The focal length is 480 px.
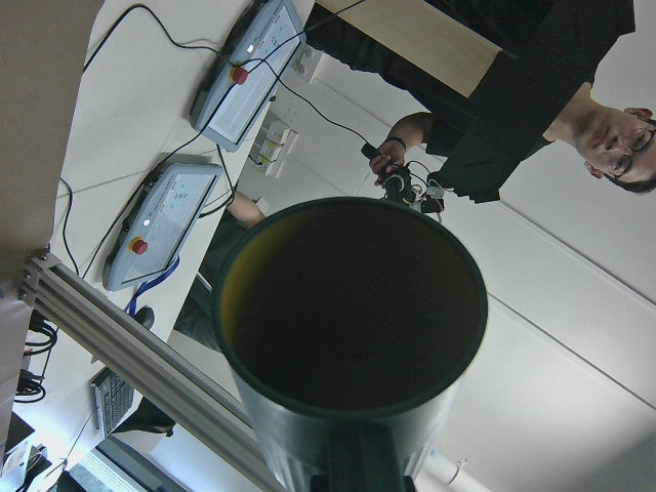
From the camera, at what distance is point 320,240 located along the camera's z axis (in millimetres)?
174

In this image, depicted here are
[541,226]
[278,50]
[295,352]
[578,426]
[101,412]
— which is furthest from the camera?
[578,426]

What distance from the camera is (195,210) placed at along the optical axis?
3.514ft

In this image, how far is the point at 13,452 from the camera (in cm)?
92.9

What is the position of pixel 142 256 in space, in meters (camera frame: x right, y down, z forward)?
(-0.380, 0.016, 0.978)

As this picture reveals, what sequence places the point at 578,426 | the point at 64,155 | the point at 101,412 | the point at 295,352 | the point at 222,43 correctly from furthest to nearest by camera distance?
the point at 578,426 → the point at 101,412 → the point at 222,43 → the point at 64,155 → the point at 295,352

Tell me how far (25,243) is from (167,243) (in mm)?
516

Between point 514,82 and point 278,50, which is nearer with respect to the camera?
point 514,82

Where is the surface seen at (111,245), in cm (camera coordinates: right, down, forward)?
(-41.4, -0.6, 90.8)

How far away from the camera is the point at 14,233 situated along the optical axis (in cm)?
50.6

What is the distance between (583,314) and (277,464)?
2442 millimetres

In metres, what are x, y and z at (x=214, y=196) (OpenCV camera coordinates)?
(-0.285, -0.131, 1.193)

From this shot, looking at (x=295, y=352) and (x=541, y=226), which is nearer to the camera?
(x=295, y=352)

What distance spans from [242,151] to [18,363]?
0.684 meters

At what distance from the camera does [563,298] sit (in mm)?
2258

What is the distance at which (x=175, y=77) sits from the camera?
77.0 centimetres

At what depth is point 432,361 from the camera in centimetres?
17.8

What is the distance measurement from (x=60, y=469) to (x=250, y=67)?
1338 millimetres

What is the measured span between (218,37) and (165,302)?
801 millimetres

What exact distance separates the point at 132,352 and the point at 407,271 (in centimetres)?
44.5

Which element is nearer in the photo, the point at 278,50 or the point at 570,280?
the point at 278,50

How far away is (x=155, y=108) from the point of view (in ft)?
2.529

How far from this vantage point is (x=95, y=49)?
59.1 centimetres
